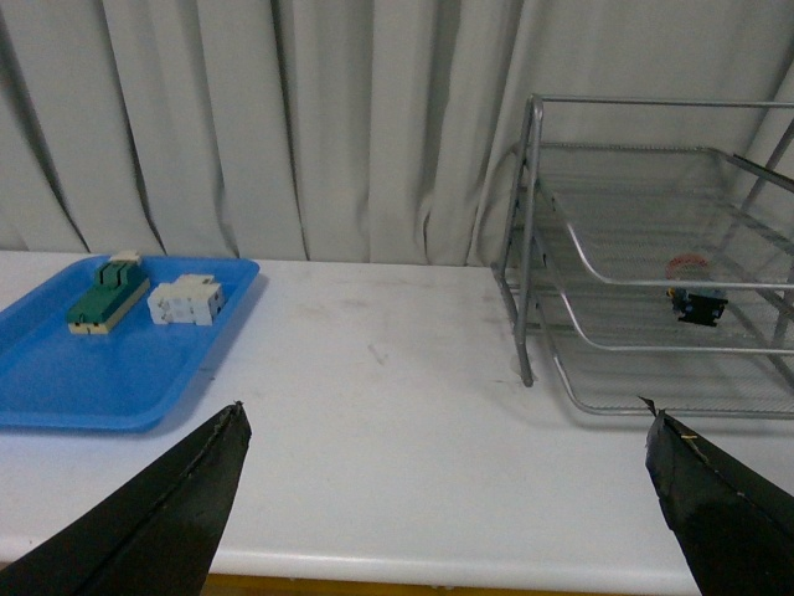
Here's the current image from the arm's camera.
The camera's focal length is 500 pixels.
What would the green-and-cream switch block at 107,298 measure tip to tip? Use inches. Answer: Roughly 4.9 in.
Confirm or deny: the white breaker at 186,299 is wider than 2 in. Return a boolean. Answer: true
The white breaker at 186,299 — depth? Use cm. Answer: Roughly 59.5 cm.
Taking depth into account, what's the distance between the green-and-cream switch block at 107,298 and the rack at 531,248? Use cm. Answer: Approximately 50.8 cm.
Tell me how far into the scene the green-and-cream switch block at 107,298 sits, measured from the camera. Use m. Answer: Maybe 0.607 m.
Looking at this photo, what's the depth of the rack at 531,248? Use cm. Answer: Roughly 51.4 cm from the viewpoint.
